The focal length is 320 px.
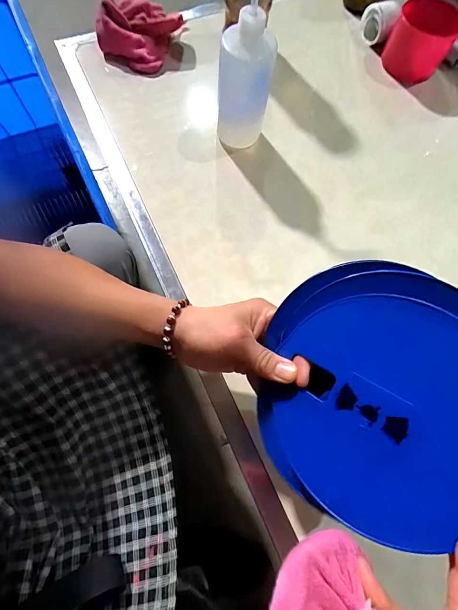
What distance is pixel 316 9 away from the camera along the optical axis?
63.8cm

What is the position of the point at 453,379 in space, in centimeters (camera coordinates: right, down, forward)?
(14.4, 4.8, 21.0)

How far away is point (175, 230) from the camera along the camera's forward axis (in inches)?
18.19

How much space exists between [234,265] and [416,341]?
0.872 feet

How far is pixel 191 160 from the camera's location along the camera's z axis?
51.3 cm

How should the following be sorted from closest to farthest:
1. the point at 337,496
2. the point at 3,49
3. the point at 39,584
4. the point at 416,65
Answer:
1. the point at 337,496
2. the point at 39,584
3. the point at 416,65
4. the point at 3,49

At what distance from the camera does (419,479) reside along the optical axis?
8.43 inches

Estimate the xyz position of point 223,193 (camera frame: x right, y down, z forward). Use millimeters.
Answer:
(-8, -170, 495)

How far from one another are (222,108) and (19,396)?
0.466m

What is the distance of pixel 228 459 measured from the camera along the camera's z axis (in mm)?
775

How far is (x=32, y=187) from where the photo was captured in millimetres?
988

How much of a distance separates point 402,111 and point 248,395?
0.564 m

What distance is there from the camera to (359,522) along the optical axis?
240mm

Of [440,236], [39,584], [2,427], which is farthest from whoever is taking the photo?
[440,236]

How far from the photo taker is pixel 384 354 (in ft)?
0.776

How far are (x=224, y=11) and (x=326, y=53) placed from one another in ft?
0.669

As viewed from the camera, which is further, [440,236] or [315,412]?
[440,236]

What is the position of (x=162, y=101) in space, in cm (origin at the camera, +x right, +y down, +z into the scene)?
(-11.6, -35.1, 56.2)

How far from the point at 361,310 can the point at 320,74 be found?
571 millimetres

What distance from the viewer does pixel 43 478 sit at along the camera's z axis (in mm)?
411

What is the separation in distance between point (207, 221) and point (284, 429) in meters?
0.308

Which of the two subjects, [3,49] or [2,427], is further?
[3,49]
